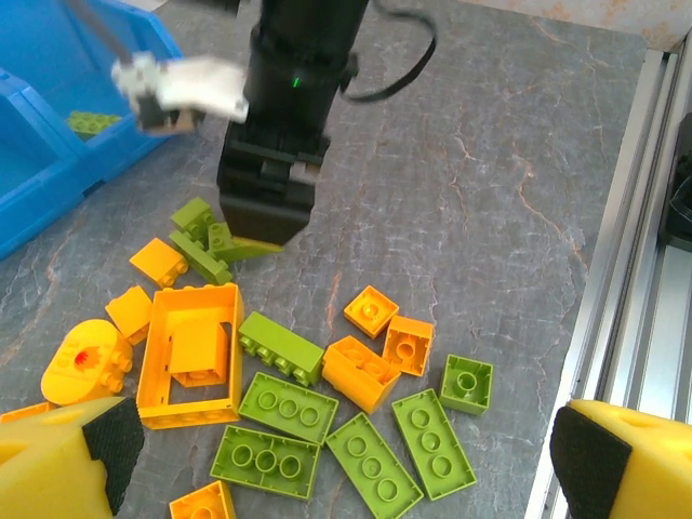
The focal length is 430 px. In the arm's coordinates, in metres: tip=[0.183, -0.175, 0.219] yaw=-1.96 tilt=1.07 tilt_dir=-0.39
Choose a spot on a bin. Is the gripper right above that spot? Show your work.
Bin: pixel (43, 173)
Where the gripper would land: (351, 512)
Error right in the image ≈ -0.273 m
Error up in the image ≈ 0.257 m
Image right, in the arm's axes = (cos(yaw), sin(yaw)) = (cos(-1.96), sin(-1.96)) = (-0.379, -0.925)
Image up, in the arm's axes = (-sin(yaw), cos(yaw)) = (0.925, -0.379)
Move = error right × image right + error up × image up = -0.273 × (-0.379, -0.925) + 0.257 × (0.925, -0.379) = (0.341, 0.155) m
Target = tip + move = (0.183, -0.175) + (0.341, 0.155) = (0.524, -0.020) m
Length of the move = √(0.341² + 0.155²) = 0.375 m
Lined up (within 0.02 m)? 0.375 ≥ 0.02, so no
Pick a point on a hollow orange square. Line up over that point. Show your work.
Hollow orange square: pixel (151, 362)
Where the gripper would land: (351, 512)
Error right in the image ≈ -0.141 m
Error up in the image ≈ 0.090 m
Image right, in the arm's axes = (cos(yaw), sin(yaw)) = (cos(-1.96), sin(-1.96)) = (-0.379, -0.925)
Image up, in the arm's axes = (-sin(yaw), cos(yaw)) = (0.925, -0.379)
Move = error right × image right + error up × image up = -0.141 × (-0.379, -0.925) + 0.090 × (0.925, -0.379) = (0.137, 0.096) m
Target = tip + move = (0.183, -0.175) + (0.137, 0.096) = (0.320, -0.079) m
Length of the move = √(0.137² + 0.096²) = 0.167 m
Lined up already (within 0.02 m)? 0.167 ≥ 0.02, so no
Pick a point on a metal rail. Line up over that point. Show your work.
Metal rail: pixel (637, 249)
Where the gripper would land: (351, 512)
Error right in the image ≈ 0.260 m
Error up in the image ≈ 0.203 m
Image right, in the arm's axes = (cos(yaw), sin(yaw)) = (cos(-1.96), sin(-1.96)) = (-0.379, -0.925)
Image up, in the arm's axes = (-sin(yaw), cos(yaw)) = (0.925, -0.379)
Move = error right × image right + error up × image up = 0.260 × (-0.379, -0.925) + 0.203 × (0.925, -0.379) = (0.089, -0.317) m
Target = tip + move = (0.183, -0.175) + (0.089, -0.317) = (0.272, -0.492) m
Length of the move = √(0.089² + (-0.317)²) = 0.329 m
Lined up already (within 0.02 m)? 0.329 ≥ 0.02, so no
